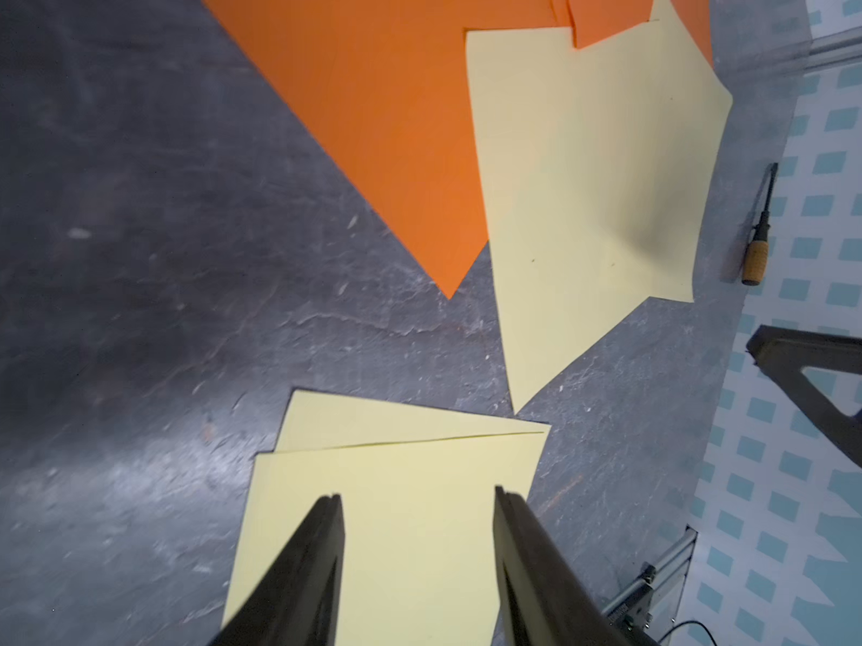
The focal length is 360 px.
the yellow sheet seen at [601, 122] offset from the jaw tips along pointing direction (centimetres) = 19.3
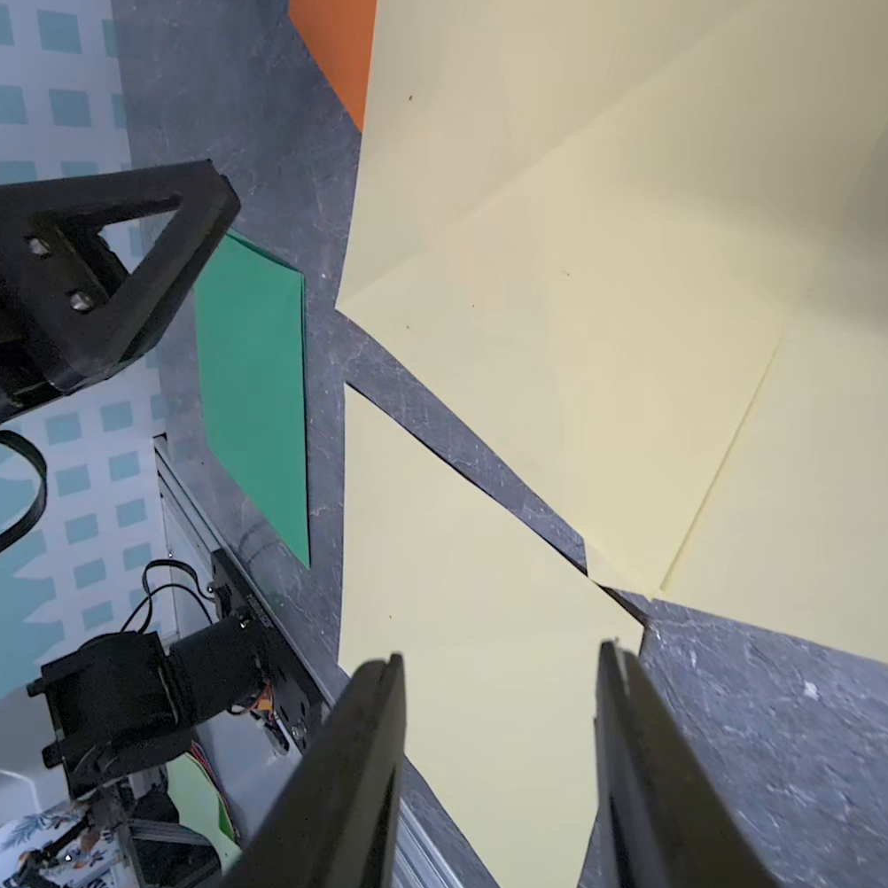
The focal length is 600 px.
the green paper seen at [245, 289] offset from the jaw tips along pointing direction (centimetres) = 31.1
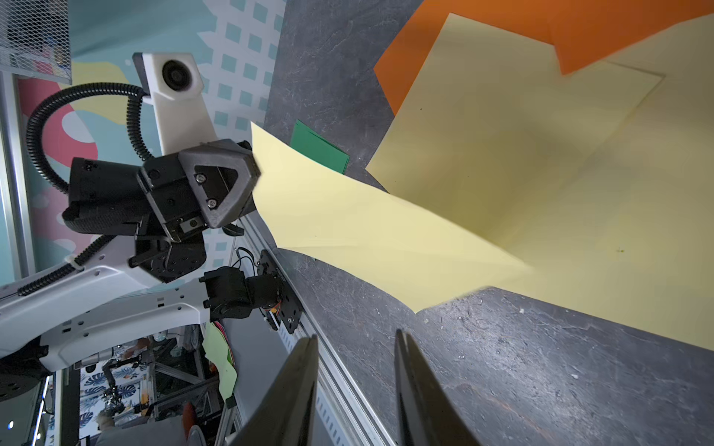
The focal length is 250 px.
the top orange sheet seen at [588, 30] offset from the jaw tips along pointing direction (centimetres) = 17.1
